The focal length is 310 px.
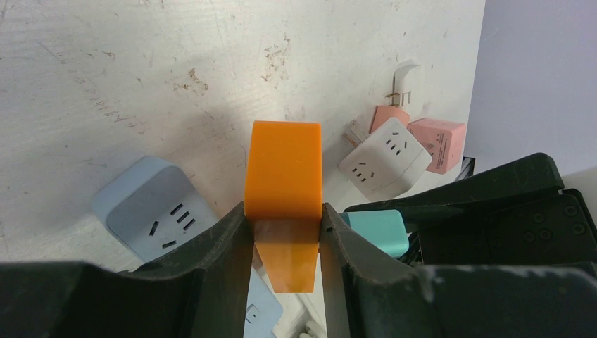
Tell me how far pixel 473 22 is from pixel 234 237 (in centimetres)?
59.5

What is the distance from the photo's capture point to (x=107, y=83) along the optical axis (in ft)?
0.476

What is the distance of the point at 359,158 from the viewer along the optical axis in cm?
27.7

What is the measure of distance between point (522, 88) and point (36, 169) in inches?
30.09

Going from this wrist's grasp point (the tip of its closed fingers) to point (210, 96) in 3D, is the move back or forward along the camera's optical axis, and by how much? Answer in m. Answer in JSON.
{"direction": "forward", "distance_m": 0.037}

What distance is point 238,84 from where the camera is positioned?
0.200 metres

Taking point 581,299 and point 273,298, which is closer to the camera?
point 581,299

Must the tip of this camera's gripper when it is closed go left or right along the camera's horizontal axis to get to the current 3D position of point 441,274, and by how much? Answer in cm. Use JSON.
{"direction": "right", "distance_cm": 2.1}

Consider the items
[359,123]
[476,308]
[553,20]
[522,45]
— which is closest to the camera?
[476,308]

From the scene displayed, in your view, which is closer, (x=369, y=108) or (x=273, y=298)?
(x=273, y=298)

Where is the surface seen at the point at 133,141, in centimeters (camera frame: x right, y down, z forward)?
(-8.7, -1.6, 16.1)

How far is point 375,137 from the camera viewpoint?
0.889 feet

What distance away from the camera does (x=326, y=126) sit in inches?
11.09

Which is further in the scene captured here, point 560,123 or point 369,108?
point 560,123

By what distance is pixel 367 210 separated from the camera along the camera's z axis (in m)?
0.181

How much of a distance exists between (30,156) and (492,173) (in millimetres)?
241

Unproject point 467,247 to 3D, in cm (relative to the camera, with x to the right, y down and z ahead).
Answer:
(11.4, 5.0, 20.1)

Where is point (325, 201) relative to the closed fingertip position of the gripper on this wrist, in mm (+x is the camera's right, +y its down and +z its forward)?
(34, 12, 161)

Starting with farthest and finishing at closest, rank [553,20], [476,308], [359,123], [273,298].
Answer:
[553,20], [359,123], [273,298], [476,308]

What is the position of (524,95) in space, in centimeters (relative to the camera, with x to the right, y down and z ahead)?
(46.3, -15.8, 61.3)

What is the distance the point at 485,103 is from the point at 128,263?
74.3 centimetres

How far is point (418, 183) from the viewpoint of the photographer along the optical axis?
505 mm

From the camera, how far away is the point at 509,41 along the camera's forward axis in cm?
58.9

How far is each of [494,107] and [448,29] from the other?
0.312 metres

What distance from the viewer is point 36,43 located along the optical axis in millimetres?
123

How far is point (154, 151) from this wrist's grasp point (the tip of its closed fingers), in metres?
0.083

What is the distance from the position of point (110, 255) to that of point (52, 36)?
0.362 feet
